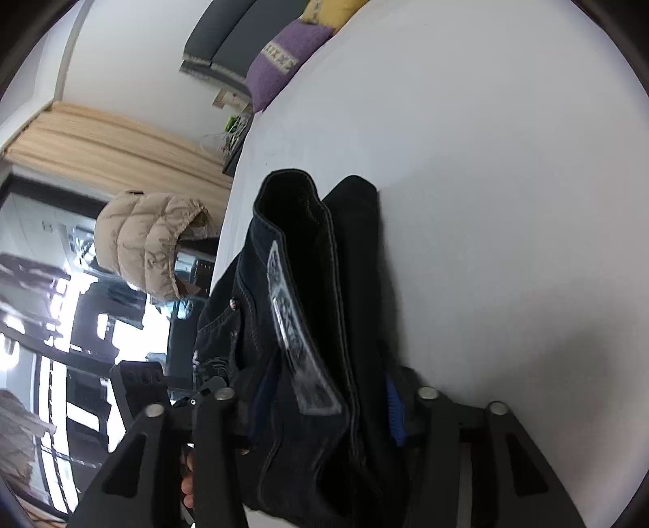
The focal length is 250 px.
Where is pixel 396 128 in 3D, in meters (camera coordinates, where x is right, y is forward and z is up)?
(0.059, 0.168, 0.126)

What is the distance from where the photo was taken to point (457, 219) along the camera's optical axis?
0.11m

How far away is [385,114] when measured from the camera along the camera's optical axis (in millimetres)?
183

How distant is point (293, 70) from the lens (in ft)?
2.18

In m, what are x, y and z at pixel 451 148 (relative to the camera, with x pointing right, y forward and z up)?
(0.078, 0.123, 0.084)

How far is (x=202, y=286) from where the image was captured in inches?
62.38

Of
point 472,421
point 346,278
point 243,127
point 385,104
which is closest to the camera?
point 472,421

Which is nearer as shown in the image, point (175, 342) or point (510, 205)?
point (510, 205)

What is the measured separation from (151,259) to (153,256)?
0.94 inches

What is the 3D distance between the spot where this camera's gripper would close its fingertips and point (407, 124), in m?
0.18

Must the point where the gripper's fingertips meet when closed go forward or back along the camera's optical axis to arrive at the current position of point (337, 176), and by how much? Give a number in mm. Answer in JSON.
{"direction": "forward", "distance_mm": 92}

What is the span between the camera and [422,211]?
134 millimetres

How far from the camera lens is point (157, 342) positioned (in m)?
2.50

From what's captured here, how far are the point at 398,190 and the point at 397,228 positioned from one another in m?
0.03

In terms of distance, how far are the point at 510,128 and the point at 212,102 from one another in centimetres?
239.8

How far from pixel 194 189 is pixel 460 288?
6.353ft

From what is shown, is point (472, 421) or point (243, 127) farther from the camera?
point (243, 127)

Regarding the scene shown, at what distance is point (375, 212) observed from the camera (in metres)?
0.16

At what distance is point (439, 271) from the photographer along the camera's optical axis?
11.8 cm

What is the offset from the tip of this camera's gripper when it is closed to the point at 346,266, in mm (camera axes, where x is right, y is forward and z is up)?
(11, 1, 46)

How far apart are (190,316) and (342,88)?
1.62 meters

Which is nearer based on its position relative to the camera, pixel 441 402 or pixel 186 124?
pixel 441 402

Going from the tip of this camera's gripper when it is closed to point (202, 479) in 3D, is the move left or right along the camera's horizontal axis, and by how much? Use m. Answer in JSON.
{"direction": "left", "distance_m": 0.031}

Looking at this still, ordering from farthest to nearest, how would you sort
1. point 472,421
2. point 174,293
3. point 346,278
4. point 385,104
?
point 174,293
point 385,104
point 346,278
point 472,421

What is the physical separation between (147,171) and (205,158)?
585 millimetres

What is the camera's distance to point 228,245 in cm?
49.3

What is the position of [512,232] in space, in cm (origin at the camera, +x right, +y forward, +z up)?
(8.5, 8.8, 2.3)
